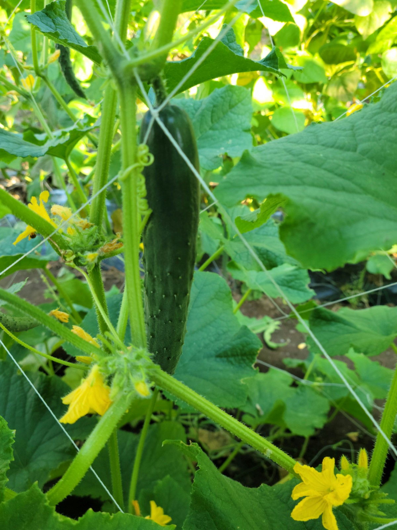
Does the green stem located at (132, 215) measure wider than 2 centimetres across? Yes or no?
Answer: No.
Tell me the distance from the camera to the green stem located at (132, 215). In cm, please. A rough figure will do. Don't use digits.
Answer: Thirty-four centimetres.
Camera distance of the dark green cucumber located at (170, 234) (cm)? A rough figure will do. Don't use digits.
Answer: Thirty-eight centimetres.
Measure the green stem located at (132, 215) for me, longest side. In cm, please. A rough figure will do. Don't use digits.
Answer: Sixteen centimetres.
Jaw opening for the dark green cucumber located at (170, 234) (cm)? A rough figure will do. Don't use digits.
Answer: Four centimetres.
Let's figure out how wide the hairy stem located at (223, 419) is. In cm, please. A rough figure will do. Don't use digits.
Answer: One centimetre.
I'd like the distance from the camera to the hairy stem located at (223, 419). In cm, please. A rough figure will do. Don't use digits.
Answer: Thirty-eight centimetres.
